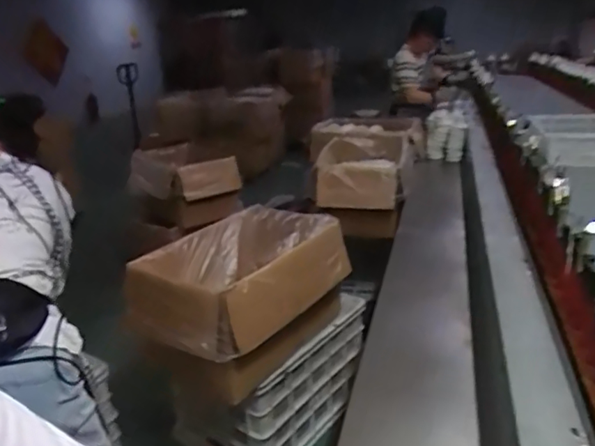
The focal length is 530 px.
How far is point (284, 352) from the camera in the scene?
5.561 ft

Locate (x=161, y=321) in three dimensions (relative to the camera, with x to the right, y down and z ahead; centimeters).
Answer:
(-38.6, 28.1, 150.0)

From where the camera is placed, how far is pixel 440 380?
2.147 m

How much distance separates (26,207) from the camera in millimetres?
1062

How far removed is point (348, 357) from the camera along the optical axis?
207.3 centimetres

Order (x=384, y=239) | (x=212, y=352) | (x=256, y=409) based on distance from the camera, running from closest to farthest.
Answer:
(x=212, y=352) < (x=256, y=409) < (x=384, y=239)

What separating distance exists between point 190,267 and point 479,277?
113.0 cm

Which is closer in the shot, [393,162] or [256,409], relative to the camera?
[256,409]

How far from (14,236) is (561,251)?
1117mm

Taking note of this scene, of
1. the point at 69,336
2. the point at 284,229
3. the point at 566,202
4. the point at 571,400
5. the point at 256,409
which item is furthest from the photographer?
the point at 284,229

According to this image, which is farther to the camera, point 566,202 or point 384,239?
point 384,239

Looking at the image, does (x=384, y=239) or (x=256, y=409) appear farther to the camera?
(x=384, y=239)

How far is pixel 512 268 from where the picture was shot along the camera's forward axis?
128.6 cm

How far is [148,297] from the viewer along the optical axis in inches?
59.37

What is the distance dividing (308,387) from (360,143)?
4.591 feet

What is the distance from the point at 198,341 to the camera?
1.441 m

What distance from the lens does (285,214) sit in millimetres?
1959

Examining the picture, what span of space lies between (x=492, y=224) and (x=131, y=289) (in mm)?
1093

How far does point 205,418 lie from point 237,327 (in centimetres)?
62.8

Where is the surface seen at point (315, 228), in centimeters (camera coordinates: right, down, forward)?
(6.5, 1.8, 185.0)

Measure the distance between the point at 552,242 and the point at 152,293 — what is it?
3.411 ft

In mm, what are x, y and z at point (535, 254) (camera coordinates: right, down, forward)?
(568, 74, 1257)

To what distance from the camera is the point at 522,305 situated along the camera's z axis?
115.3 centimetres
